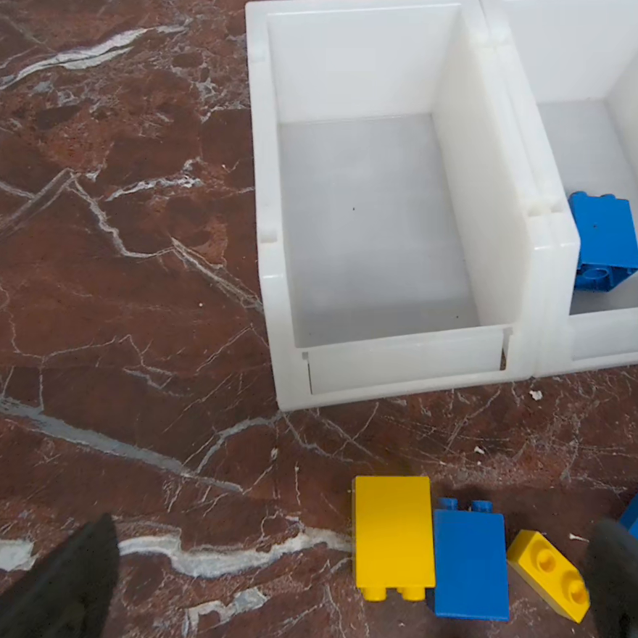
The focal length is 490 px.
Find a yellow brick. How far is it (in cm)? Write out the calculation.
Pixel: (391, 504)
Opposite edges: (354, 538), (433, 538)
Apparent size = 433 - 354 = 79 px
Real size ≈ 3.2 cm
Depth = focal length · real size / apparent size = 490 · 3.2 / 79 = 19.8 cm
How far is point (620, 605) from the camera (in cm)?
8.2
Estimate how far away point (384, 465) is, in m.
0.239
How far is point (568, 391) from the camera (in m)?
0.257
